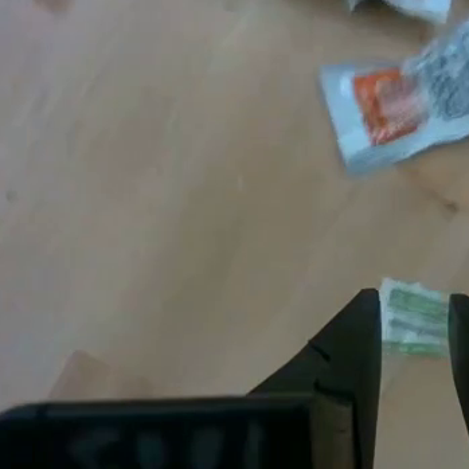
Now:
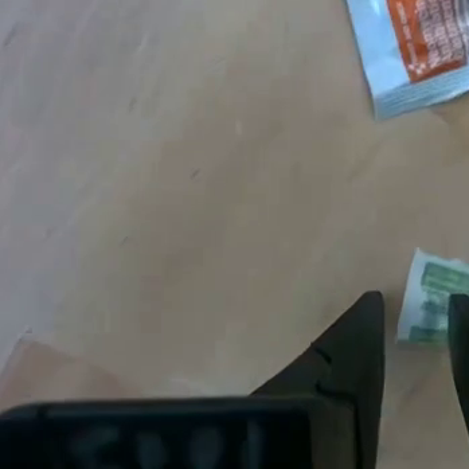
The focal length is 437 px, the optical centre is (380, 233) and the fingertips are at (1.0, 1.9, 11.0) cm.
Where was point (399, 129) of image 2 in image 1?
[367, 182]
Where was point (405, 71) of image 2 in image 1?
[369, 138]
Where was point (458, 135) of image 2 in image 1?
[415, 185]
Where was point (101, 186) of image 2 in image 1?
[133, 225]
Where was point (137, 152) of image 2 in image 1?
[161, 199]
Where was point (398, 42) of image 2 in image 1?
[362, 116]
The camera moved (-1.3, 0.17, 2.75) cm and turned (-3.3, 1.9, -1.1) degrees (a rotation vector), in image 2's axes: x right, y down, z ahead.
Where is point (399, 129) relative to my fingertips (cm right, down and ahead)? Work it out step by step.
Same point in image 1: (367, 182)
Lens distortion: small
Without the rotation = (367, 182) rotated by (3.3, -1.9, 1.1) degrees = (354, 156)
Parallax in x = 354 − 399 = -45 px
Pixels from centre = 354 − 380 = -26 px
Depth = (focal length × move right − pixels from centre × move ahead) ÷ parallax = (437 × (-1.3) − (-26) × 2.75) ÷ (-45) = (-568.1 − (-71.5)) ÷ (-45) = -496.6 ÷ (-45) = 11.0 cm
Right of the camera = (x − centre x) × depth ÷ focal length = (399 − 380) × 11.0 ÷ 437 = 0.5 cm
Down from the camera = (y − centre y) × depth ÷ focal length = (129 − 233) × 11.0 ÷ 437 = -2.6 cm
Offset = (right, down, depth) − fingertips = (0.5, -2.6, 11.0) − (1.0, 1.9, 11.0) = (-0.5, -4.5, 0.0) cm
Between the fingers? no
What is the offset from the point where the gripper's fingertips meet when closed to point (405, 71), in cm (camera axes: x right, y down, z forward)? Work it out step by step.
Same point in image 1: (369, 138)
Lens distortion: small
Without the rotation = (369, 138) rotated by (3.3, -1.9, 1.1) degrees = (356, 111)
Parallax in x = 356 − 405 = -49 px
Pixels from centre = 356 − 380 = -24 px
Depth = (focal length × move right − pixels from centre × move ahead) ÷ parallax = (437 × (-1.3) − (-24) × 2.75) ÷ (-49) = (-568.1 − (-66)) ÷ (-49) = -502.1 ÷ (-49) = 10.2 cm
Right of the camera = (x − centre x) × depth ÷ focal length = (405 − 380) × 10.2 ÷ 437 = 0.6 cm
Down from the camera = (y − centre y) × depth ÷ focal length = (71 − 233) × 10.2 ÷ 437 = -3.8 cm
Offset = (right, down, depth) − fingertips = (0.6, -3.8, 10.2) − (1.0, 1.9, 11.0) = (-0.4, -5.7, -0.8) cm
Between the fingers? no
